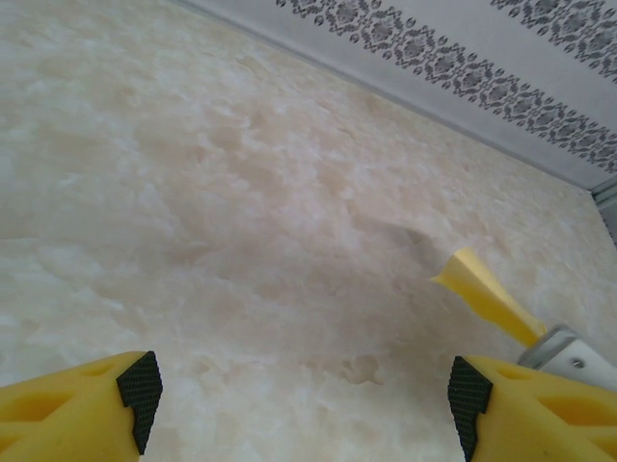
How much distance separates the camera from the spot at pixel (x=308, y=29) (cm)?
55.5 centimetres

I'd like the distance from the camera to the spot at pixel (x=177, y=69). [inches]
17.1 inches

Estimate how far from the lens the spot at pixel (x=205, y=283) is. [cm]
32.8 centimetres

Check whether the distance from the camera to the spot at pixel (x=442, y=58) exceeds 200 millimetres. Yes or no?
yes

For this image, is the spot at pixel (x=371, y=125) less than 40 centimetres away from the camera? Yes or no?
no

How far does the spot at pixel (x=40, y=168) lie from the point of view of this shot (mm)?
312 millimetres

